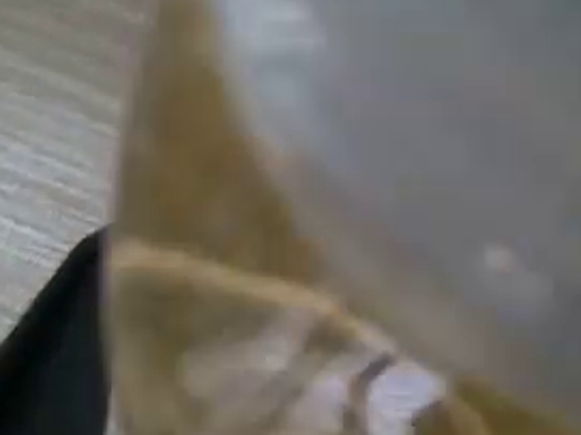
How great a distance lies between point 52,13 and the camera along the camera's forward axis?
23.9cm

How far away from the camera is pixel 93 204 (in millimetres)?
212

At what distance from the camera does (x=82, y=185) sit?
21.4cm

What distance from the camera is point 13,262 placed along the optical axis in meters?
0.203

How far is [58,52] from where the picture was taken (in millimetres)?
233

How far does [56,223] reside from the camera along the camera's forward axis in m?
0.208

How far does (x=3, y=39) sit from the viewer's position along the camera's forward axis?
23.3 cm
